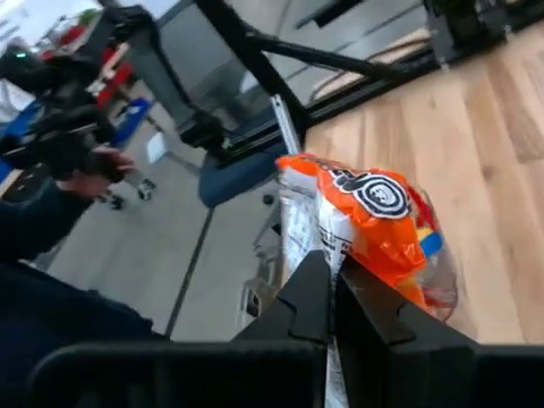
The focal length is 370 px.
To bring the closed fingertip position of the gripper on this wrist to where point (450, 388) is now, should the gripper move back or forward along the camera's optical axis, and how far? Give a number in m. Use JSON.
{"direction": "back", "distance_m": 0.069}

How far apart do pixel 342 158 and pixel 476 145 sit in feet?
0.792

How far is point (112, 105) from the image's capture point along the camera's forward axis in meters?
3.869

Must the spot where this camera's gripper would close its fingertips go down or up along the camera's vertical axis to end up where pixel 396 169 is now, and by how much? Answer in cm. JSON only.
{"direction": "up", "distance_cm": 7.5}

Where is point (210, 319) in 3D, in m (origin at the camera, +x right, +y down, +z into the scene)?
(-0.311, 0.586, 1.894)

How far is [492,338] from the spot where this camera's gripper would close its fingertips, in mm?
338

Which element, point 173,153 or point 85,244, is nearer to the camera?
point 173,153

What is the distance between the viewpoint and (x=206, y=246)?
2.342 meters

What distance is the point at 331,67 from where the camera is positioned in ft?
2.341

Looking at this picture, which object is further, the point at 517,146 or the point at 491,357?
the point at 517,146

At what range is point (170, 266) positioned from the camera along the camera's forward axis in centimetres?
244.6

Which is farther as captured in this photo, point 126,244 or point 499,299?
point 126,244

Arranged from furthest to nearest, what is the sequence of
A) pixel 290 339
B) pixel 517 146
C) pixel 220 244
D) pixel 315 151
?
pixel 220 244, pixel 315 151, pixel 517 146, pixel 290 339

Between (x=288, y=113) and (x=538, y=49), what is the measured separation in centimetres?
45.5

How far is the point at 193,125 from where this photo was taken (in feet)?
2.869

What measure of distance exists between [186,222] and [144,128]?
5.159 feet

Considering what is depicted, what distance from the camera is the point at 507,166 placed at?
1.494 feet

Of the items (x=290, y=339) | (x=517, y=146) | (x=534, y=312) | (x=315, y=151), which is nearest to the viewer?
(x=290, y=339)

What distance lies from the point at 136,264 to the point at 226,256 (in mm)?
978

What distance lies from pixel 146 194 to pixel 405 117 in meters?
3.180

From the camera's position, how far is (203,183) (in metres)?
1.719

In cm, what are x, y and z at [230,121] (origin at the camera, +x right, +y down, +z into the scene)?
(-21.1, -42.7, 193.5)

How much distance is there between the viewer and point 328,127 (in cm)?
78.6

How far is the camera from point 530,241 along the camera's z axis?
38.2 centimetres

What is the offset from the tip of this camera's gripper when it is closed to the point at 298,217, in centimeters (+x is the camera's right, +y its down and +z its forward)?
(-0.9, -1.5, 1.9)

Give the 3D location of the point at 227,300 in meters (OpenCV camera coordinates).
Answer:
(-0.225, 0.495, 1.896)

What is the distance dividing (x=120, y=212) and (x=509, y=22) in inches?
142.51
